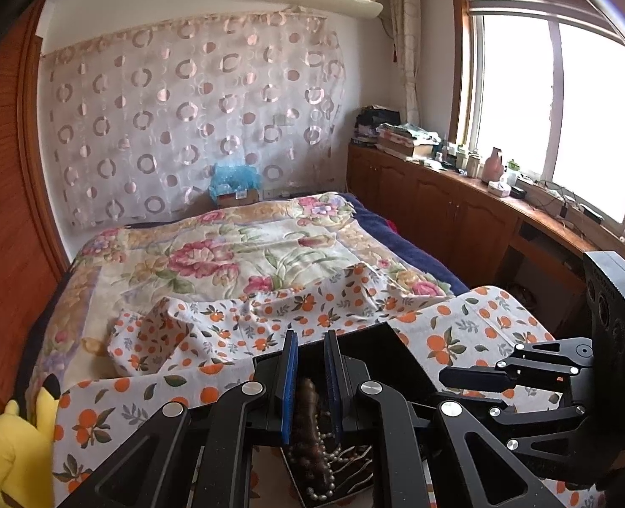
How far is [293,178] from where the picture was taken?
2.015 metres

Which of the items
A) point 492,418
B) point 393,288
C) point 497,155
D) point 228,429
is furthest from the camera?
point 497,155

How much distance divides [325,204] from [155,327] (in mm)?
1036

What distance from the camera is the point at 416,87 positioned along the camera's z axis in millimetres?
1658

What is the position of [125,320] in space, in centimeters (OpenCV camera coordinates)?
(-51.2, 17.1, 56.1)

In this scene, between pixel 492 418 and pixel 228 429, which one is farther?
pixel 492 418

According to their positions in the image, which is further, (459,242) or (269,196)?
(269,196)

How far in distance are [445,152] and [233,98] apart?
1.536m

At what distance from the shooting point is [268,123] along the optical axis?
5.720 feet

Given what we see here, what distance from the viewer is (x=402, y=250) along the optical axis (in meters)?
1.021

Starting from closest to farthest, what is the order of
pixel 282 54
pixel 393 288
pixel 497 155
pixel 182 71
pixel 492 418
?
pixel 492 418, pixel 393 288, pixel 497 155, pixel 182 71, pixel 282 54

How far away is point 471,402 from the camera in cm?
11.7

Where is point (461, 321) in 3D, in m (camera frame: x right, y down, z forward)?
(0.204, 0.089, 0.306)

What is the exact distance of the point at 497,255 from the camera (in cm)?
110.2

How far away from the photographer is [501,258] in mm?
1083

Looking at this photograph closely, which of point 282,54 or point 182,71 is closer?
point 182,71

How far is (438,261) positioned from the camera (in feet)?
3.135

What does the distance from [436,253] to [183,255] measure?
1.404m

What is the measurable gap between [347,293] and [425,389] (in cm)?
48.8

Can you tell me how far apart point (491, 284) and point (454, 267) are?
26.5cm

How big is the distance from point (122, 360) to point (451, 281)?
3.403 ft

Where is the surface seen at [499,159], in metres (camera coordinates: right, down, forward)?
(1.086, -0.578, 1.154)

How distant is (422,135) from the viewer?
1481 mm
